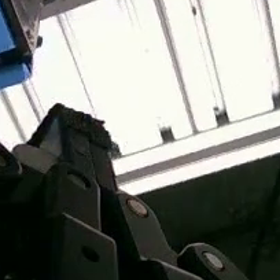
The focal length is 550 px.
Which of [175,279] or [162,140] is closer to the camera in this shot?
[175,279]

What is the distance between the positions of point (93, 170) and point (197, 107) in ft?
0.879

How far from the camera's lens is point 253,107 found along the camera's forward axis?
40.6 centimetres

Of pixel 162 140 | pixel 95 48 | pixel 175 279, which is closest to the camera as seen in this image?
pixel 175 279

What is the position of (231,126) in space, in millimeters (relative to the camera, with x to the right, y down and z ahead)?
(64, -9, 410)

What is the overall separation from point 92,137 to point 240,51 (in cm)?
24.7

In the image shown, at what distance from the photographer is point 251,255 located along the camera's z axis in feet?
5.119

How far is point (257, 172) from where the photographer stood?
1436 mm

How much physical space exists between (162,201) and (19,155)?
52.42 inches

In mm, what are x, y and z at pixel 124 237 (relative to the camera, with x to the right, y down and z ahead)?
(-3, 21, 116)

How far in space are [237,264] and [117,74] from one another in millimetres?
1282

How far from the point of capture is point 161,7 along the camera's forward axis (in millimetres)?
364

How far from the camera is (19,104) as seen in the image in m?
0.384

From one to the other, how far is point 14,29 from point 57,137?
66mm

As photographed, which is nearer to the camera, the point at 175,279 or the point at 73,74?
the point at 175,279

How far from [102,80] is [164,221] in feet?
3.714

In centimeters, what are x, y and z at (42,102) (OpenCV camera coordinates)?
(-7.0, -2.7, 38.5)

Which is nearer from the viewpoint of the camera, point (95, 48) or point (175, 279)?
point (175, 279)

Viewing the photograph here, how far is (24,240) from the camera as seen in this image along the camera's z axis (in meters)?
0.105

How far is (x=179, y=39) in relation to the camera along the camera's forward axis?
37.5 cm

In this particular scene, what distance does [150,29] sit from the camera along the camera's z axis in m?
0.369

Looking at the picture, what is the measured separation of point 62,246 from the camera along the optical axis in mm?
88

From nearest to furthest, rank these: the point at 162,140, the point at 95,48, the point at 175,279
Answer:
the point at 175,279 → the point at 95,48 → the point at 162,140
